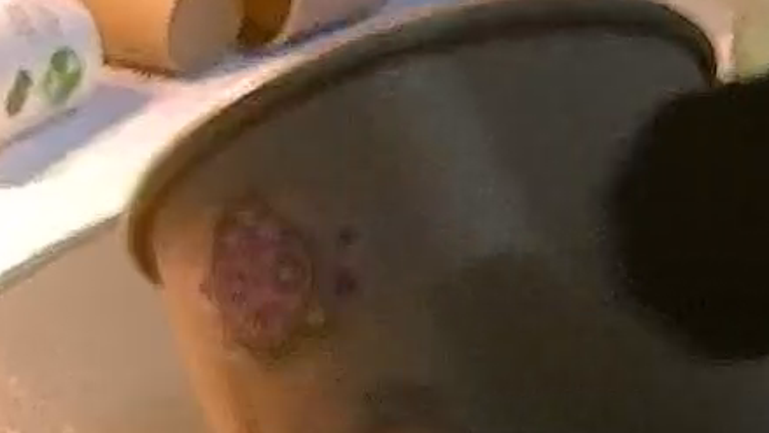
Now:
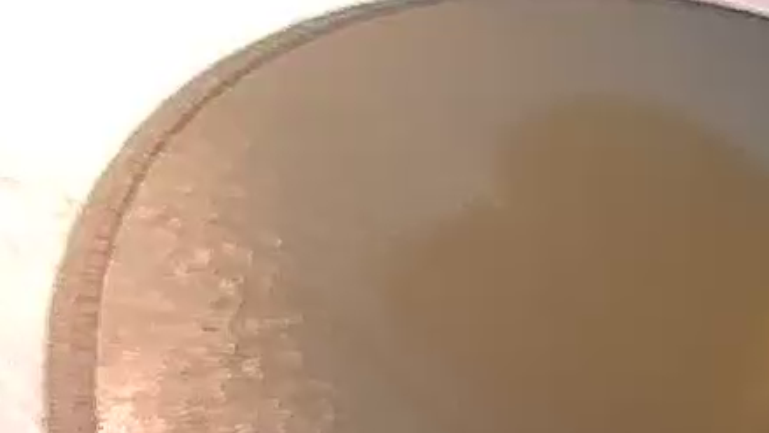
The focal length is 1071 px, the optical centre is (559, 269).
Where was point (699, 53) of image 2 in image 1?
hidden
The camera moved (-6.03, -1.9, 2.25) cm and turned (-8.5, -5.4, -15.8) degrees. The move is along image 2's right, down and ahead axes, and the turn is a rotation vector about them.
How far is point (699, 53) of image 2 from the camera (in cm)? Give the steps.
Same point in image 1: hidden, so can't triangulate
Estimated depth ≈ 33.6 cm
